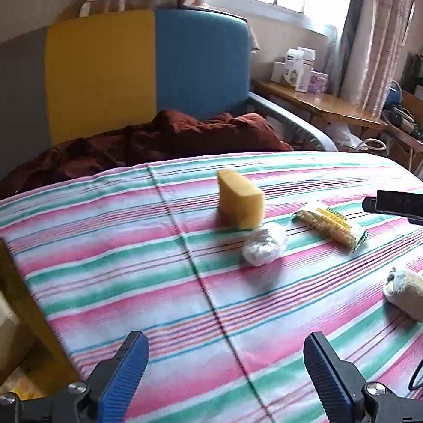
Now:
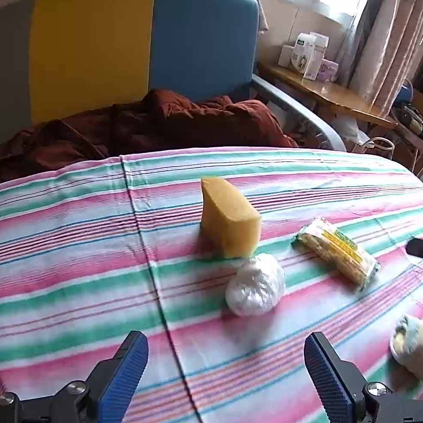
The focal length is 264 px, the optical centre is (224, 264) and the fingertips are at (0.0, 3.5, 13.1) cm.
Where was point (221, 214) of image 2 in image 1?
[235, 193]
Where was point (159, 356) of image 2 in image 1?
[194, 295]
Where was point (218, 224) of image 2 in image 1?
[232, 201]
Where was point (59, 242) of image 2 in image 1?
[104, 224]
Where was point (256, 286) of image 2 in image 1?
[265, 240]
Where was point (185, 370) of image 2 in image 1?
[214, 305]
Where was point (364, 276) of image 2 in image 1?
[354, 239]
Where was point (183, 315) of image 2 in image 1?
[210, 267]
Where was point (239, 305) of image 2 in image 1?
[253, 255]
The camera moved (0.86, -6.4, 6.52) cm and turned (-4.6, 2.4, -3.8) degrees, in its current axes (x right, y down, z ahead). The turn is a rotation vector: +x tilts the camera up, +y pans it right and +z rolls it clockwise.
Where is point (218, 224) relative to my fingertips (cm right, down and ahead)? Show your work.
Match in image 1: (232, 201)
Lens distortion: small
With the camera's turn undone = (232, 201) rotated by (4.6, -2.4, 3.8) degrees = (226, 178)
Disparity in y = 178 - 224 = -46 px
Pixels from centre = 178 - 264 = -86 px
Depth = (focal length · move down - pixels from centre · move ahead) / disparity = (264 · (-6.4) - (-86) · 6.52) / (-46) = (-1689.6 - (-560.72)) / (-46) = -1128.88 / (-46) = 24.5 cm
Right of the camera = (x - centre x) · depth / focal length = (218 - 224) · 24.5 / 264 = -0.6 cm
Down from the camera = (y - centre y) · depth / focal length = (224 - 264) · 24.5 / 264 = -3.7 cm
From the fingertips = (right, down, depth) - fingertips = (-0.6, -3.7, 24.5) - (0.0, 3.5, 13.1) = (-0.6, -7.2, 11.4) cm
If I closed now, would that point be between the fingertips? no
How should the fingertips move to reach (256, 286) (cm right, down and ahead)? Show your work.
Match in image 1: (265, 240)
Lens distortion: small
With the camera's turn undone = (265, 240) rotated by (4.6, -2.4, 3.8) degrees = (256, 221)
Disparity in y = 221 - 286 = -65 px
Pixels from centre = 221 - 264 = -43 px
Depth = (focal length · move down - pixels from centre · move ahead) / disparity = (264 · (-6.4) - (-43) · 6.52) / (-65) = (-1689.6 - (-280.36)) / (-65) = -1409.24 / (-65) = 21.7 cm
Right of the camera = (x - centre x) · depth / focal length = (256 - 224) · 21.7 / 264 = 2.6 cm
Down from the camera = (y - centre y) · depth / focal length = (286 - 264) · 21.7 / 264 = 1.8 cm
From the fingertips = (right, down, depth) - fingertips = (2.6, 1.8, 21.7) - (0.0, 3.5, 13.1) = (2.6, -1.7, 8.6) cm
If I closed now, would that point be between the fingertips? no
